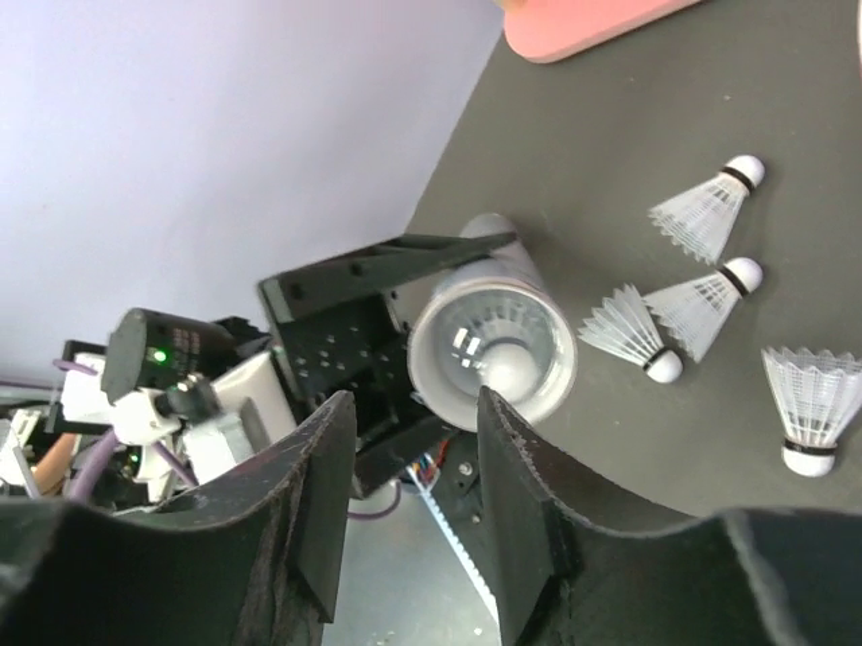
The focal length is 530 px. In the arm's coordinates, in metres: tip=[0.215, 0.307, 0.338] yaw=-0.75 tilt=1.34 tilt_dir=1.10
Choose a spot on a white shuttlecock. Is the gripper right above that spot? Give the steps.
White shuttlecock: at (621, 329)
Going straight down, the gripper lands at: (782, 463)
Error right in the image ≈ -0.087 m
Error up in the image ≈ 0.109 m
Image right, in the arm's axes = (cos(yaw), sin(yaw)) = (cos(-0.75), sin(-0.75)) = (0.732, -0.682)
Image up, in the arm's axes = (-sin(yaw), cos(yaw)) = (0.682, 0.732)
Move = error right * image right + error up * image up = -0.087 * (0.732, -0.682) + 0.109 * (0.682, 0.732) = (0.011, 0.139) m
Goal = tip + move = (0.215, 0.307) + (0.011, 0.139) = (0.226, 0.446) m
Length of the move = sqrt(0.011^2 + 0.139^2) = 0.139 m
Lined up (within 0.02 m)? 0.139 >= 0.02, so no
